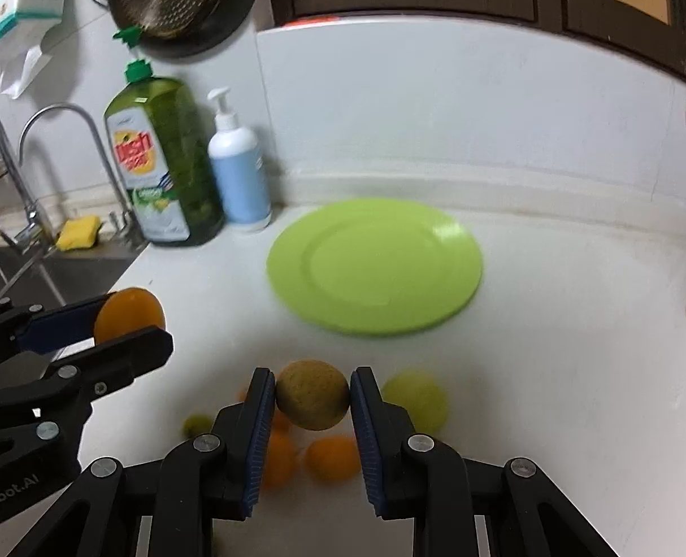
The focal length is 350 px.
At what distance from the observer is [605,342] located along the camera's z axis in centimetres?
26.3

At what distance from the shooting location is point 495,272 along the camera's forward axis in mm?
351

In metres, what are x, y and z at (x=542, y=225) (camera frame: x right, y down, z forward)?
(0.272, -0.071, 0.416)

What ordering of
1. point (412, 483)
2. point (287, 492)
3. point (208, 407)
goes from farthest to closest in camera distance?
point (208, 407) > point (287, 492) > point (412, 483)

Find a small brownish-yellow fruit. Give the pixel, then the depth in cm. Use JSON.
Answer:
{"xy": [312, 394], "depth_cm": 11.2}

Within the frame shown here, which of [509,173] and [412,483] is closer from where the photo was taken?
[412,483]

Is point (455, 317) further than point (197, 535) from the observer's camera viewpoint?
Yes

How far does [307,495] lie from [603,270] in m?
0.399

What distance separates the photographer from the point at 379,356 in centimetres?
28.0

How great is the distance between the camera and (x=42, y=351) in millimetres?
109

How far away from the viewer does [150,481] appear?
61 mm

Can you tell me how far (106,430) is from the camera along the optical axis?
22.5 centimetres

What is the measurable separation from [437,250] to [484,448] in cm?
21.8

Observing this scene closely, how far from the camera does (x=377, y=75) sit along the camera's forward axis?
1.219ft

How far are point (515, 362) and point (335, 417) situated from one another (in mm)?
211

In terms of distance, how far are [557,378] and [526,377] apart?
0.030m

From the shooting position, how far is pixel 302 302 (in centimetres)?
31.3

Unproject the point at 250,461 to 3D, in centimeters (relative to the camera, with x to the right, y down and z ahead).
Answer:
(-2.1, 4.4, 7.4)
